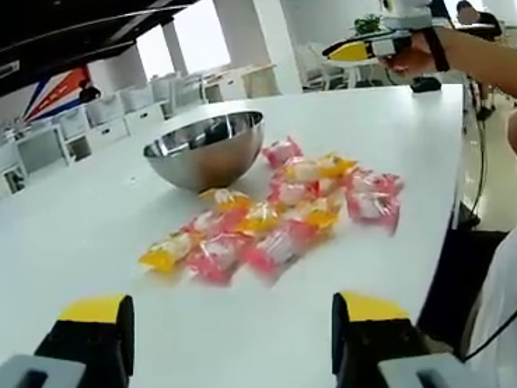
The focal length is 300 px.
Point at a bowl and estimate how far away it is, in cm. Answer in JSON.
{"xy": [206, 154], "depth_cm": 37.8}
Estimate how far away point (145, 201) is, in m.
0.503
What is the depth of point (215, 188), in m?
0.426
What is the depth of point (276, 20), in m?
4.273
